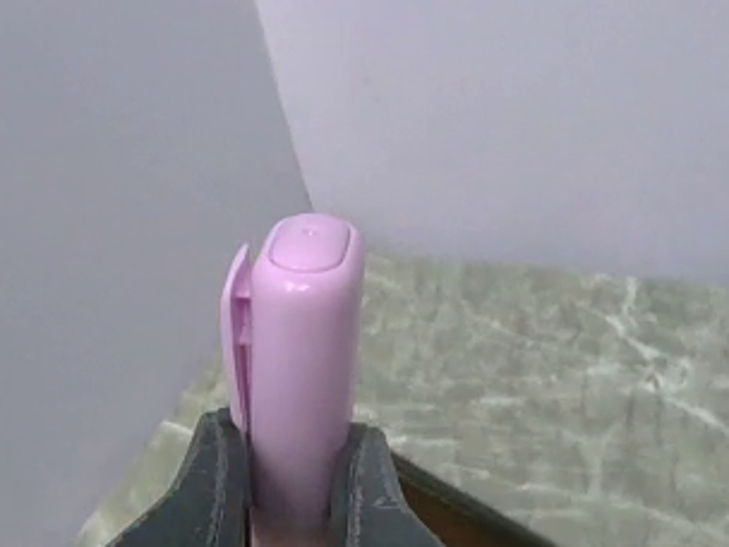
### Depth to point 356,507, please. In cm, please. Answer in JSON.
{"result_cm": 10}

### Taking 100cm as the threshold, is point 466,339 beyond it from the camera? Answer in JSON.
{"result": false}

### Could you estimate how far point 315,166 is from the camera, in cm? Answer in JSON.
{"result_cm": 62}

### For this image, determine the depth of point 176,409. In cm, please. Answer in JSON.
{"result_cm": 51}

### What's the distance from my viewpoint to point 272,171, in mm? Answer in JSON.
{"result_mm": 596}

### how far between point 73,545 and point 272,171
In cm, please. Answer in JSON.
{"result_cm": 26}

